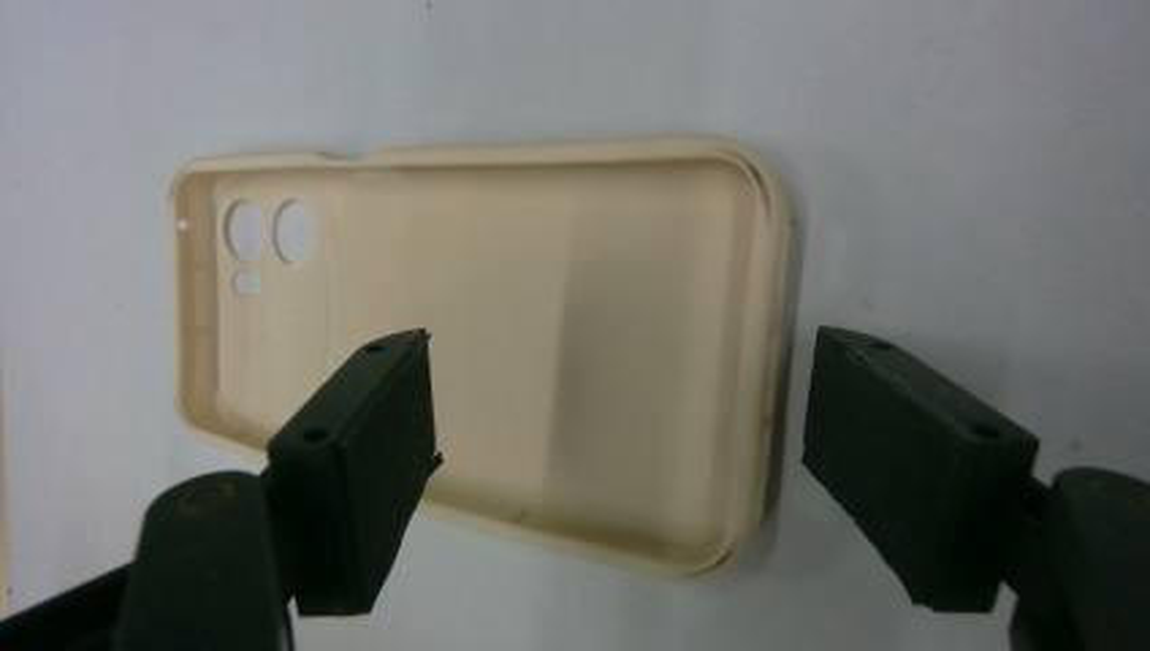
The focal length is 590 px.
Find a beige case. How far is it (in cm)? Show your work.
Location: (581, 261)
Edge pixels: (480, 147), (480, 524)
Span in pixels = 524 - 147 = 377 px
Physical span ≈ 8.5 cm
Distance from the camera = focal length * physical span / span in pixels = 590 * 8.5 / 377 = 13.3 cm
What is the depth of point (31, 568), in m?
0.25
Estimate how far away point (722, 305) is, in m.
0.11
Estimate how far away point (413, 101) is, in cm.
14.0
